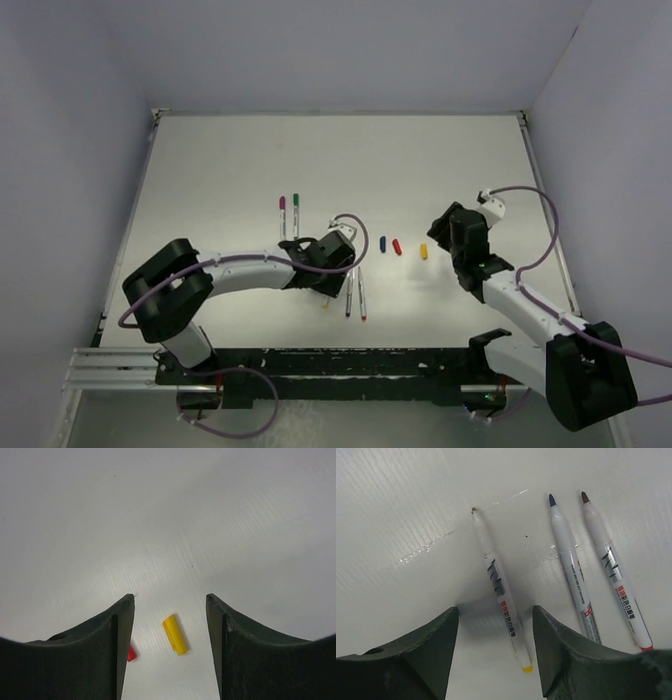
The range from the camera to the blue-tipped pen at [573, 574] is 13 cm.
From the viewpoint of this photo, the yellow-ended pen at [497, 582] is 14 cm away.
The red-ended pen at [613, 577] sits 14 cm from the camera.
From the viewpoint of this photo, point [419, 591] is 14 cm away.
